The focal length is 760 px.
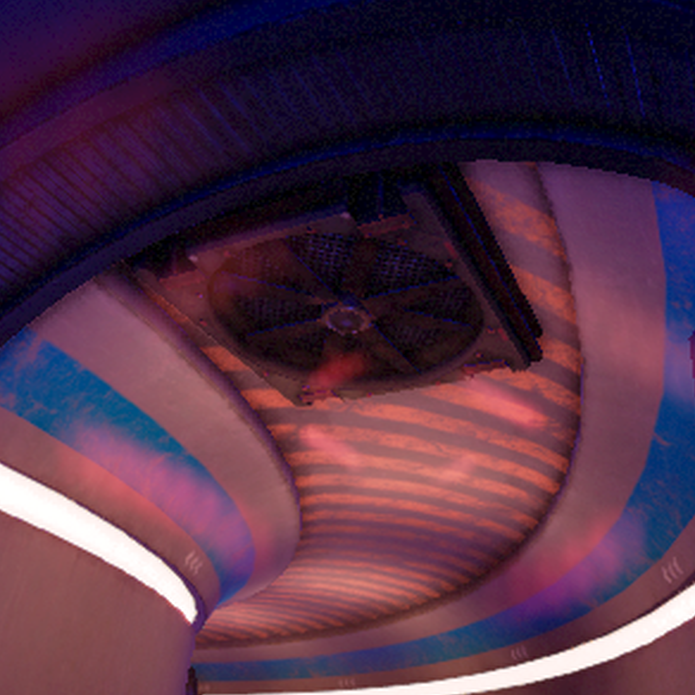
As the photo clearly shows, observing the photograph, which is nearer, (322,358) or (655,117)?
(655,117)

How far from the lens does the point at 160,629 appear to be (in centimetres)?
2089

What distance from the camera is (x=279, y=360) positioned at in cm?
1621

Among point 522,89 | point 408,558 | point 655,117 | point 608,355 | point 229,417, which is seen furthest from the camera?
point 408,558

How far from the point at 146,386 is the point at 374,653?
30761 millimetres

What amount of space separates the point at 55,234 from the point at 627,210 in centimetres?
885

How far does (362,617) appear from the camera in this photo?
40344 mm

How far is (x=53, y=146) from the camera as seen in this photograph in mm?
11399

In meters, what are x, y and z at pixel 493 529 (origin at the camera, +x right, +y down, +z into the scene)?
(5.29, 6.60, 26.43)

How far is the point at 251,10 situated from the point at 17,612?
39.3 feet

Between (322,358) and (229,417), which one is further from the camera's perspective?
(229,417)

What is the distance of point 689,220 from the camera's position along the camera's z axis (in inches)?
387

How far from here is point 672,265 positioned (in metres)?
10.9

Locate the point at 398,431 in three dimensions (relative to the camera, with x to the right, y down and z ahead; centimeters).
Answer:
(145, 239, 2062)

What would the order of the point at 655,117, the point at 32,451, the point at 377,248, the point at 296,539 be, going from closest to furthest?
the point at 655,117 → the point at 377,248 → the point at 32,451 → the point at 296,539

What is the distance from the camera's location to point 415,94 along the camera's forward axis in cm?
1011

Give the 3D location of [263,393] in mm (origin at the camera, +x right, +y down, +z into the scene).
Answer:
(-1984, 1214, 18611)

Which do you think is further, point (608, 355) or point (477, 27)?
point (608, 355)

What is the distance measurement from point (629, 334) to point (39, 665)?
43.7ft

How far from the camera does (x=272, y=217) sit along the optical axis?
481 inches

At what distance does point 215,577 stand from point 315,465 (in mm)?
5764

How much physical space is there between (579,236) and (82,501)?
11813 mm

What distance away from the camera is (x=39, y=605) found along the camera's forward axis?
15678 mm
